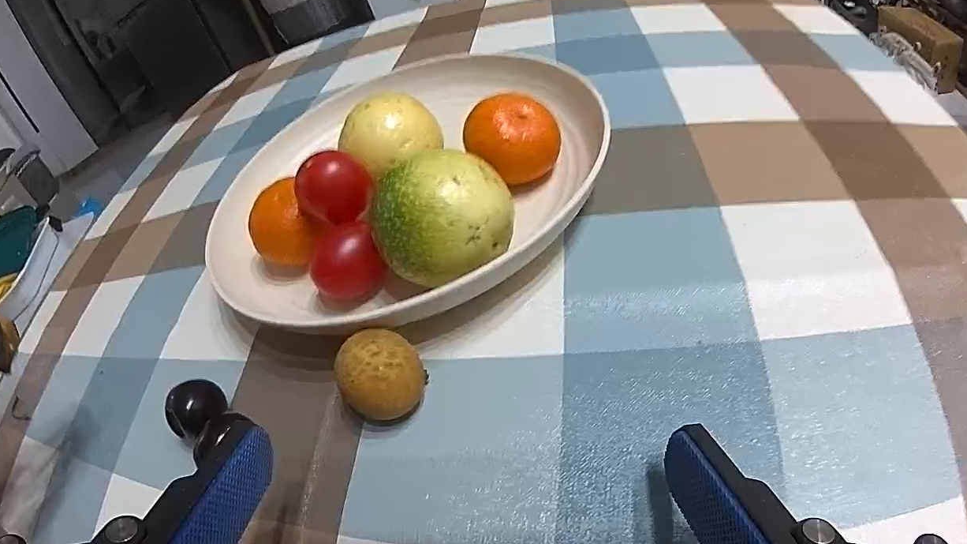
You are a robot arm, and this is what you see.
Question: Identify which is larger in the physical world, the yellow-green round fruit at pixel (381, 377) or the green fruit at pixel (442, 213).
Answer: the green fruit

Question: where is the green fruit at pixel (442, 213) relative to the yellow-green round fruit at pixel (381, 377) in camera left/right, up/down, forward/back terms? I need it in metres.
Answer: 0.018 m right, 0.048 m up, 0.006 m forward

Question: Direction in the image for moving the white plate at pixel (451, 84) to the green fruit at pixel (442, 213)? Answer up or down.
Answer: down

Question: The green fruit at pixel (442, 213) is where the white plate at pixel (451, 84) needs to go. Does it have to move closer to the camera or farther from the camera?
Answer: closer

Question: To bring the yellow-green round fruit at pixel (381, 377) over to the red tomato at pixel (333, 184), does the robot need to move it down or up in the image?
Answer: up

Question: Tell me whether the white plate at pixel (451, 84) has to head closer to the camera or farther from the camera to reach the red tomato at pixel (333, 184).
Answer: closer

Question: Should the red tomato at pixel (333, 184) be slid right or left to be centred horizontally, assuming the camera doesn't move?
Answer: right

